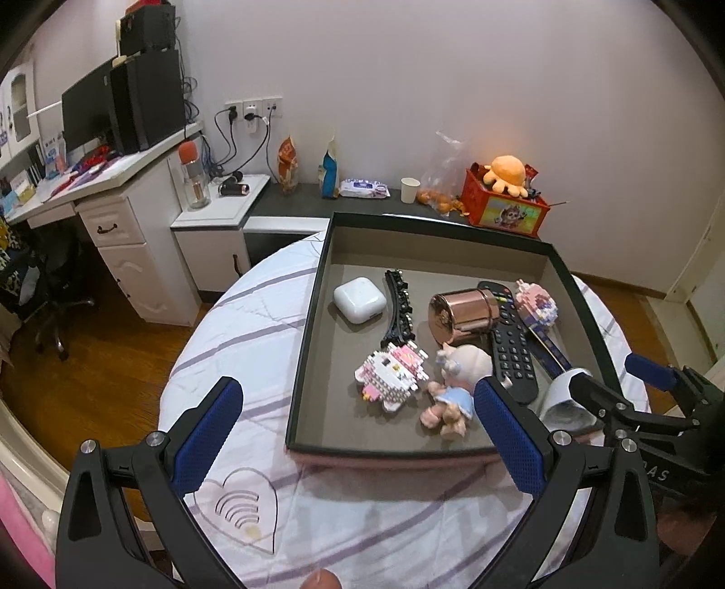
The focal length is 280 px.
how much farther the spot at pixel (383, 161) is than the spot at pixel (396, 313) (inches):
30.9
how much farther the spot at pixel (531, 185) is than the spot at pixel (477, 100) (inches):
9.2
how much farther the spot at pixel (122, 310) is than the spot at pixel (428, 92) (inches):
11.3
estimated depth of the spot at pixel (249, 258) (inches):
38.3
the spot at pixel (531, 185) / the spot at pixel (122, 310) distance (inches):
83.8
the spot at pixel (396, 313) distance from the spot at pixel (383, 161) (inches):
38.3
